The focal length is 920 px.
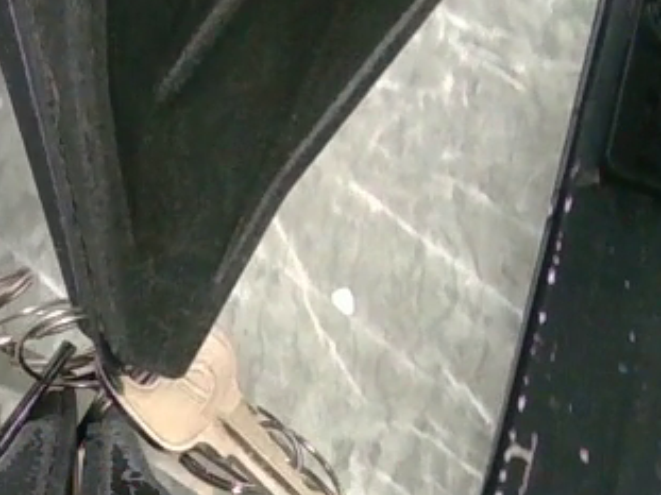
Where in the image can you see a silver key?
(224,428)

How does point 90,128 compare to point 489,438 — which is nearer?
point 90,128

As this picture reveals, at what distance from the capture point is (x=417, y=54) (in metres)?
0.468

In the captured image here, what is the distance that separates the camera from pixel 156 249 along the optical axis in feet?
0.362

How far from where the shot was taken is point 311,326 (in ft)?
1.271

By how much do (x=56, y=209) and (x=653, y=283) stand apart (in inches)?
13.99

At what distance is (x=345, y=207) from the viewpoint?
41.8 centimetres

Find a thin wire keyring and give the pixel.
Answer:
(43, 323)

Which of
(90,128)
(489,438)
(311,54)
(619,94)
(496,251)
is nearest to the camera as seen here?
(90,128)

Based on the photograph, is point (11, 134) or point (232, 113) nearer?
point (232, 113)

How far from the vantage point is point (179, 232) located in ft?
0.370

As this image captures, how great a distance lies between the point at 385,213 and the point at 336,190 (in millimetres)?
24

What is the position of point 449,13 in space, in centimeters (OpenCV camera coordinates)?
(5.5, -11.5, 48.4)

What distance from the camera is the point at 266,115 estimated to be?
4.59 inches

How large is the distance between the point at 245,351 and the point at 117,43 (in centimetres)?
28.6

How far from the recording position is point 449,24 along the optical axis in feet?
1.577

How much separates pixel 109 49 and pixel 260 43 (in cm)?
2.1

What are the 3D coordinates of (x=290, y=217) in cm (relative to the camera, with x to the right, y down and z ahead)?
(-1.9, -1.3, 41.0)

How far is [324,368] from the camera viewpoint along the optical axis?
1.245 feet
